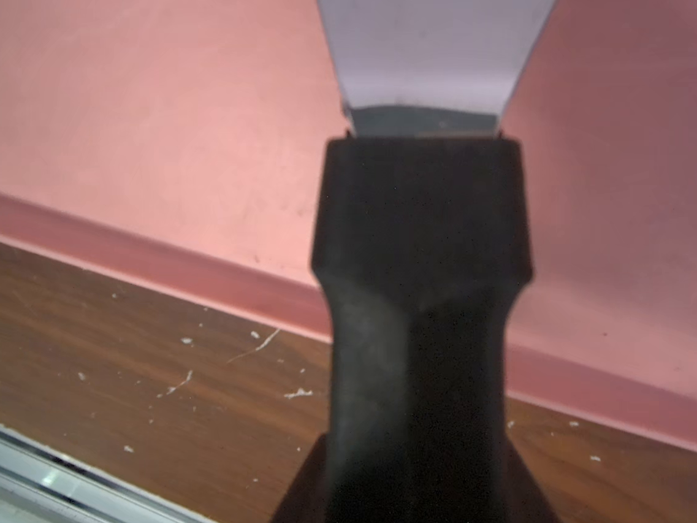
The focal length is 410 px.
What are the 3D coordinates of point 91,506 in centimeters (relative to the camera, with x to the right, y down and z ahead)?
(-14.1, 12.5, 25.7)

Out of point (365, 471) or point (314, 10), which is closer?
point (365, 471)

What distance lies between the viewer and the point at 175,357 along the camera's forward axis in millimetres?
179

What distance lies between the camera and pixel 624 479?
145mm

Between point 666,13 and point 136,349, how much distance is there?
0.206 metres

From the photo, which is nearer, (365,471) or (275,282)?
(365,471)

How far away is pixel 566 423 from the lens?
0.141 meters

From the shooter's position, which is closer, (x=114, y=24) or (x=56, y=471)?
(x=114, y=24)

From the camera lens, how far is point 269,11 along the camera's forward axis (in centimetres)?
10.9

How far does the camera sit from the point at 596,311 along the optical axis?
0.121 meters

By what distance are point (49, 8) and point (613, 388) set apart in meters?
0.205

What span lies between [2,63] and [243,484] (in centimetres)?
17.8

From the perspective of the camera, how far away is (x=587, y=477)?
149 millimetres

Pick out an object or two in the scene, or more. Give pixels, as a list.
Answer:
- scraper (422, 267)

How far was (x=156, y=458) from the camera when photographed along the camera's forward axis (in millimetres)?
213

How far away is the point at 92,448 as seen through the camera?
0.223 metres

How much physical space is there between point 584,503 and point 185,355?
0.536ft

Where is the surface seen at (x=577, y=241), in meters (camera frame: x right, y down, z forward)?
(0.067, -0.005, 0.113)
